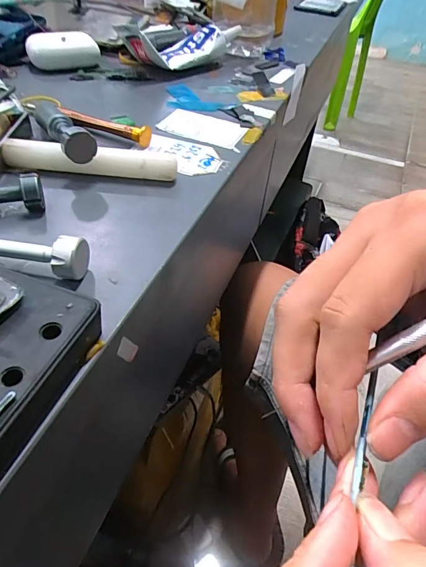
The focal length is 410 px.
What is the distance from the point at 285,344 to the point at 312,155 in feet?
5.753

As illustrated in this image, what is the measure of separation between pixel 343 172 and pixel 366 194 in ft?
0.490

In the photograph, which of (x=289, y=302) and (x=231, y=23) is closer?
(x=289, y=302)

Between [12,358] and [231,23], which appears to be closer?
[12,358]

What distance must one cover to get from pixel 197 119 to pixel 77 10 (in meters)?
0.238

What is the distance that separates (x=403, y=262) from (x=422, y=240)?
0.034 ft

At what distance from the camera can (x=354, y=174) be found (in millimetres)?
1750

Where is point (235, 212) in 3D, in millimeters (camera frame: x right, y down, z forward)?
(32, -104, 601)

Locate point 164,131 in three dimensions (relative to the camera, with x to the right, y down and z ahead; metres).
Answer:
(-0.034, -0.107, 0.290)

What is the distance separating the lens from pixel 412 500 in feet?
0.485

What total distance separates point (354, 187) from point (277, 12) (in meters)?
1.285

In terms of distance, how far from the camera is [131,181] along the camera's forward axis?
243 mm

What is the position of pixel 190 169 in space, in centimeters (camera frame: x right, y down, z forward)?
(-1.4, -7.2, 26.0)

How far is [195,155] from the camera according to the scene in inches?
10.70

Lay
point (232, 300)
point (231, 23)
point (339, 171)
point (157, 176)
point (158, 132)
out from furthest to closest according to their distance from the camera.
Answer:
point (339, 171) > point (232, 300) > point (231, 23) > point (158, 132) > point (157, 176)

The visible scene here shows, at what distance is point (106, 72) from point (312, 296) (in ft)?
0.998

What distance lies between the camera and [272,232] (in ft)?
3.003

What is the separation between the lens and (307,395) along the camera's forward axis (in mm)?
162

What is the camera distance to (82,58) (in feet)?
1.182

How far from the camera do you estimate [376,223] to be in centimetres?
16.8

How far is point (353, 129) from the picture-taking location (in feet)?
6.951

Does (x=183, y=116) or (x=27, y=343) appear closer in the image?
(x=27, y=343)

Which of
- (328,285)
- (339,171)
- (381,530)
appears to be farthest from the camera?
(339,171)
